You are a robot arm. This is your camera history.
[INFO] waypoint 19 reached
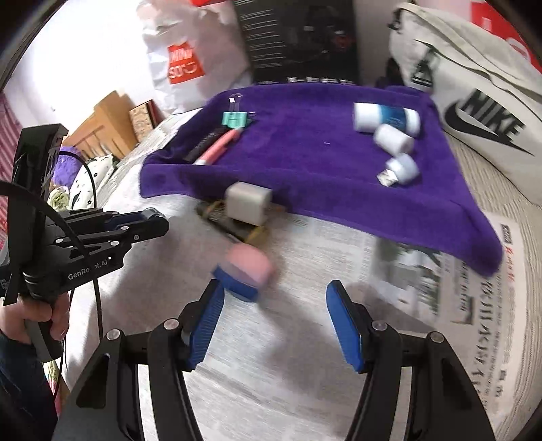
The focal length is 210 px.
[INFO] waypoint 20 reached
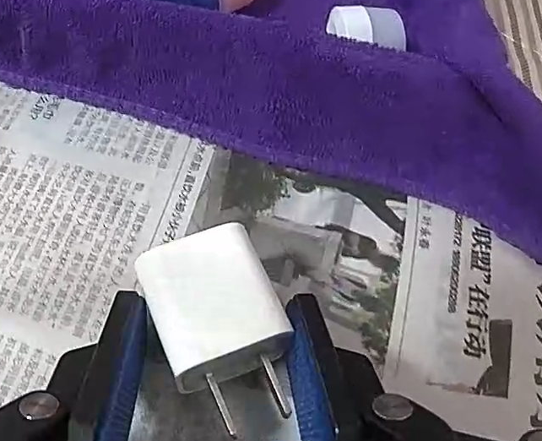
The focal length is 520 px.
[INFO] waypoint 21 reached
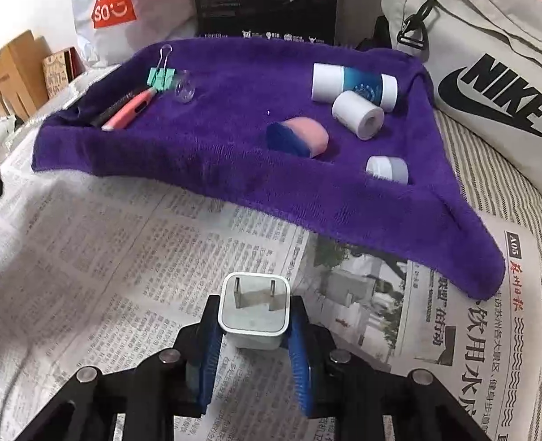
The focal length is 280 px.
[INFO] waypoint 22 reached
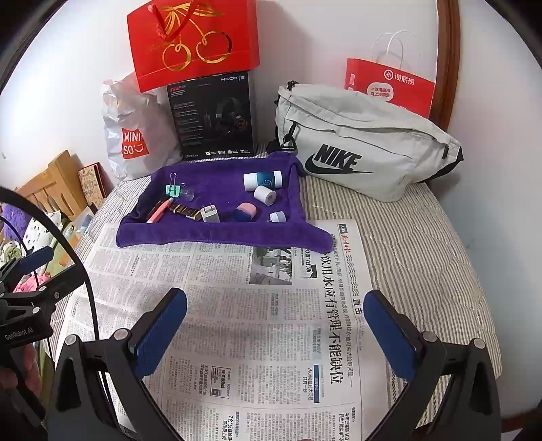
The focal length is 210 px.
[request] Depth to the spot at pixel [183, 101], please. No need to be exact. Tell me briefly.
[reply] Estimated at 409 millimeters.
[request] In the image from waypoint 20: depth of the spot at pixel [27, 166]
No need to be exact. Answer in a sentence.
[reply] The spot at pixel [27, 166] sits about 147 millimeters away.
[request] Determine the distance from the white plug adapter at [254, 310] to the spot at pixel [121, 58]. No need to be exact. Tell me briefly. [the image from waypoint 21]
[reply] 463 millimeters or so.
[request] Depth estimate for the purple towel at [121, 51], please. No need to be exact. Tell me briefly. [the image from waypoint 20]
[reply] 141 millimeters or so.
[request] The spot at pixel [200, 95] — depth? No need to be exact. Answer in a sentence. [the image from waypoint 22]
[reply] It's about 403 millimeters away.
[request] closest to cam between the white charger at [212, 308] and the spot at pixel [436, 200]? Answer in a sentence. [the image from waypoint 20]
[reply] The white charger at [212, 308] is nearer.
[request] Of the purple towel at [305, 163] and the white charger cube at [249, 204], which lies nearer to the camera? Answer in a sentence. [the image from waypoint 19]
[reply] The white charger cube is closest.
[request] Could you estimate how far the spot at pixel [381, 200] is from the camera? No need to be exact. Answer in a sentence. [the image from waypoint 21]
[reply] It's roughly 131 millimeters from the lens.
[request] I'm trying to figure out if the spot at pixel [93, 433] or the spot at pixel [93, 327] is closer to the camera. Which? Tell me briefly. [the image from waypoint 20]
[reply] The spot at pixel [93, 433], by the look of it.
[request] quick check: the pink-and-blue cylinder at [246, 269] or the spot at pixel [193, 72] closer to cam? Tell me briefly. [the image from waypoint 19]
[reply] the pink-and-blue cylinder at [246, 269]
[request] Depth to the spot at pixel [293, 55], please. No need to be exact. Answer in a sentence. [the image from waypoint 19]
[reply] It's 275 millimeters away.
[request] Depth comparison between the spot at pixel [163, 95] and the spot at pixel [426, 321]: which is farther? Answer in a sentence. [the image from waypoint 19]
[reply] The farther one is the spot at pixel [163, 95].
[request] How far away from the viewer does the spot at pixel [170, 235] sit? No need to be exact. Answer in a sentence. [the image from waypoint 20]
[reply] The depth is 141 millimeters.
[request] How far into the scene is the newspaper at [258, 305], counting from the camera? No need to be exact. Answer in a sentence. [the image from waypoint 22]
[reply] I'd say 262 millimeters.
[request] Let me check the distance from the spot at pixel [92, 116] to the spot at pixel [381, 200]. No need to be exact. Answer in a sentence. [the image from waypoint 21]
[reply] I'd say 276 millimeters.
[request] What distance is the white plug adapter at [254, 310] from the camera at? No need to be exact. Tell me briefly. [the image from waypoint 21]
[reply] Looks like 102 millimeters.
